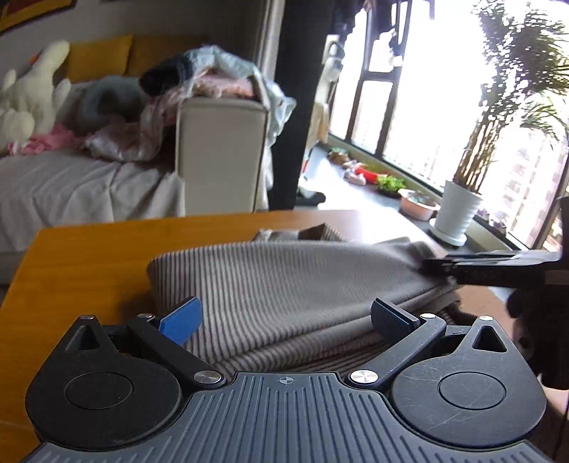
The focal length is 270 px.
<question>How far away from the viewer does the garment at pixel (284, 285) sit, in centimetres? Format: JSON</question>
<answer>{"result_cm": 17.7}</answer>
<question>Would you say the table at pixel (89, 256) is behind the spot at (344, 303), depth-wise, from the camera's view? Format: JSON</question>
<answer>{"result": true}</answer>
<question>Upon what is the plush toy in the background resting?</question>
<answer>The plush toy is resting on the bed.</answer>
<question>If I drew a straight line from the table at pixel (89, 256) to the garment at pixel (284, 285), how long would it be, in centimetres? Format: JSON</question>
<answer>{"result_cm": 21.8}</answer>
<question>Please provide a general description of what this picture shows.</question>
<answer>The picture shows a robotic gripper in the foreground before a folded striped fabric item on a wooden table, with a chair, a bed and a bright window with plants in the background.</answer>
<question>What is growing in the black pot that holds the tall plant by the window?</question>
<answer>The pot holding the tall plant is white, not black, and the plant in it has long, slender green leaves.</answer>
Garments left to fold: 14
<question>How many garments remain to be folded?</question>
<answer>14 garments</answer>
